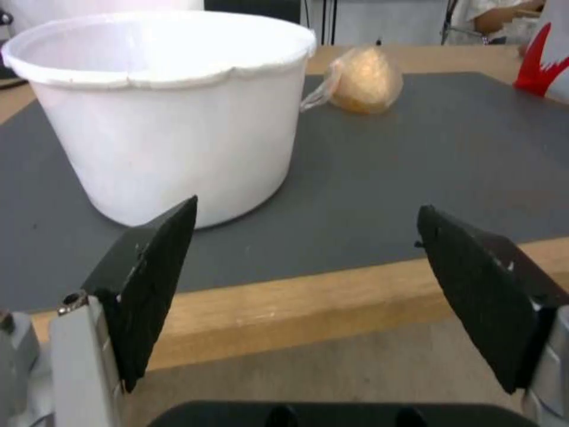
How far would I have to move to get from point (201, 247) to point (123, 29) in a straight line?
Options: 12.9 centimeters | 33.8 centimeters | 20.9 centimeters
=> 20.9 centimeters
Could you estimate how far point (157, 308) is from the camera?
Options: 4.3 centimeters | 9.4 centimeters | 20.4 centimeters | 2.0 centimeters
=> 9.4 centimeters
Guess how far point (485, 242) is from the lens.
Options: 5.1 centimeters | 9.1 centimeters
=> 9.1 centimeters
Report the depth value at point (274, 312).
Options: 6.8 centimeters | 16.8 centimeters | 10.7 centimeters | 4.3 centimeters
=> 16.8 centimeters
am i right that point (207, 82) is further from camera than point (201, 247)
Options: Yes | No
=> No
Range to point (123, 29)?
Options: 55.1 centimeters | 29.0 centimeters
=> 29.0 centimeters
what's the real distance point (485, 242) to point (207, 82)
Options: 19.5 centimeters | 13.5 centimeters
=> 13.5 centimeters
